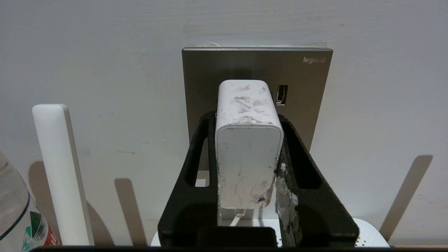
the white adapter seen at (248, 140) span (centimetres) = 7.0
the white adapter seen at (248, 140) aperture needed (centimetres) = 2.9
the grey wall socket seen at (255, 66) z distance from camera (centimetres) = 13.6
